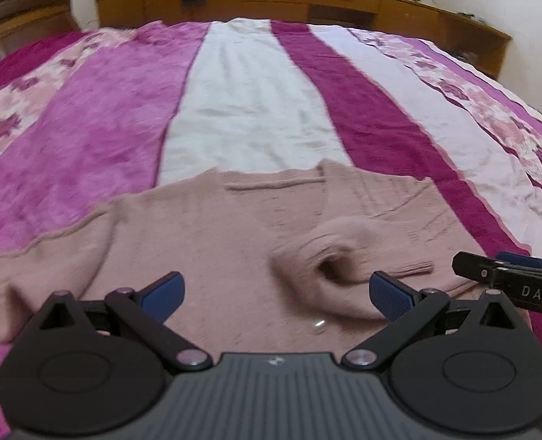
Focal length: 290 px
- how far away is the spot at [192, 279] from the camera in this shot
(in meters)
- About 0.256 m
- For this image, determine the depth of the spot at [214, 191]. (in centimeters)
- About 34.5 cm
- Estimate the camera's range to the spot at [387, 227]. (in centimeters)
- About 31.1 cm
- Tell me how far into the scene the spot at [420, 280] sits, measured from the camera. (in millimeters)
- About 257 mm
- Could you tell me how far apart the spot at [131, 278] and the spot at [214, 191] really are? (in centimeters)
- About 14.7 cm
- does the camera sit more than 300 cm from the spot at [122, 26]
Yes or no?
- No
